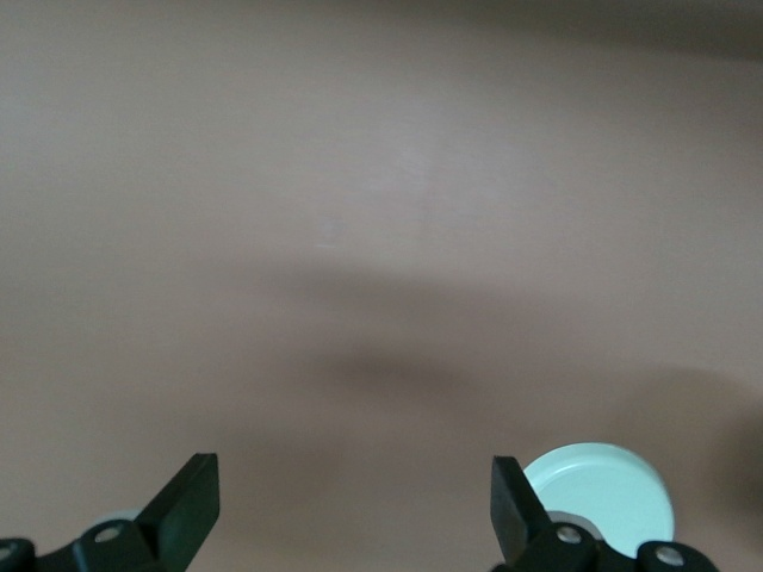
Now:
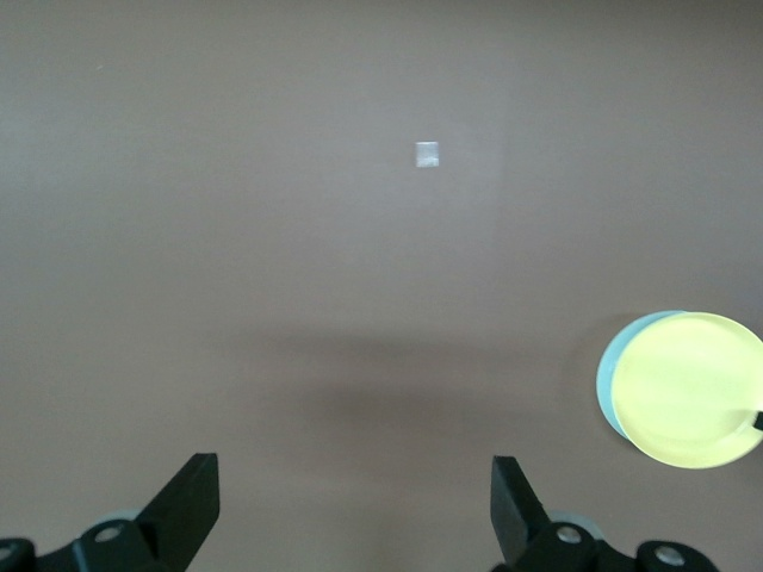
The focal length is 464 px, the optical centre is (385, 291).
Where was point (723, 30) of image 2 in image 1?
[679, 136]
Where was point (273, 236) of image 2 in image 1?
[142, 312]
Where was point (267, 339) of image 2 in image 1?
[129, 425]
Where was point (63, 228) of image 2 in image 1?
out of view
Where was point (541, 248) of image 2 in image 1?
[449, 359]
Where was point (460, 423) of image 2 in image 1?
[341, 541]
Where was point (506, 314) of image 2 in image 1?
[402, 428]
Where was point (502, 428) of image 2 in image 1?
[388, 551]
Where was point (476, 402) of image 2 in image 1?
[360, 520]
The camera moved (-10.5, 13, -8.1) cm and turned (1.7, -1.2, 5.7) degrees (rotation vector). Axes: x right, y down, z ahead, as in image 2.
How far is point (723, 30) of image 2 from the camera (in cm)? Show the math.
In image 1: (679, 136)
Lens distortion: small
Corrected for the turn = (679, 136) rotated by (-1.7, 1.2, -5.7) degrees = (673, 120)
Shift in y = 120 - 30 = 90 px
Pixels from centre = 120 - 291 = -171 px
Depth = (focal length * move down - pixels from centre * move ahead) / shift = (464 * 13 - (-171) * (-8.1)) / 90 = (6032 - 1385.1) / 90 = 4646.9 / 90 = 51.6 cm
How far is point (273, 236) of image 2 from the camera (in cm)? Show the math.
In image 1: (142, 312)
Lens distortion: small
Corrected for the turn = (142, 312) rotated by (-1.7, 1.2, -5.7) degrees = (158, 349)
Shift in x = 158 - 273 = -115 px
Pixels from centre = 158 - 385 = -227 px
Depth = (focal length * move right - pixels from centre * move ahead) / shift = (464 * (-10.5) - (-227) * (-8.1)) / (-115) = (-4872 - 1838.7) / (-115) = -6710.7 / (-115) = 58.4 cm
